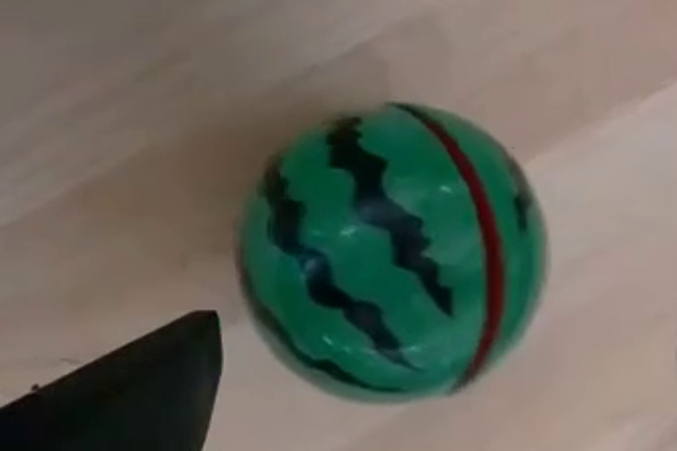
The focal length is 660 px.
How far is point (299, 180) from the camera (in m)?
0.116
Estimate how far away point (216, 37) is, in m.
0.145
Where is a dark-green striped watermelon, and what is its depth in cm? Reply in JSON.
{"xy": [393, 252], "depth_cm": 10.7}
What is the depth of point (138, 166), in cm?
14.6
